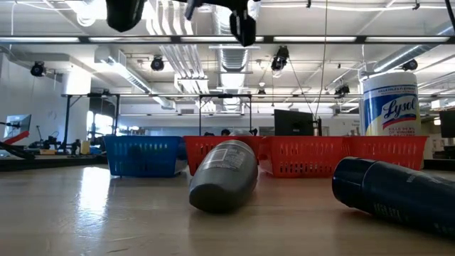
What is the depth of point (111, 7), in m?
0.302
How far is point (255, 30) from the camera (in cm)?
38.2
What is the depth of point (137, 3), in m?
0.346
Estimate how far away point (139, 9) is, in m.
0.353
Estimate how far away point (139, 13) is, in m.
0.356
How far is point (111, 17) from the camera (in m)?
0.309
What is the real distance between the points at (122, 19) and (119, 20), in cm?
0.4
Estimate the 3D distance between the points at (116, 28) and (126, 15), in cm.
2.8
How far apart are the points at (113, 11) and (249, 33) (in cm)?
19.9
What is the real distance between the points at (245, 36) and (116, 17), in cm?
18.8
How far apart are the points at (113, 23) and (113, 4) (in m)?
0.026
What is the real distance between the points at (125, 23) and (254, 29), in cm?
19.4
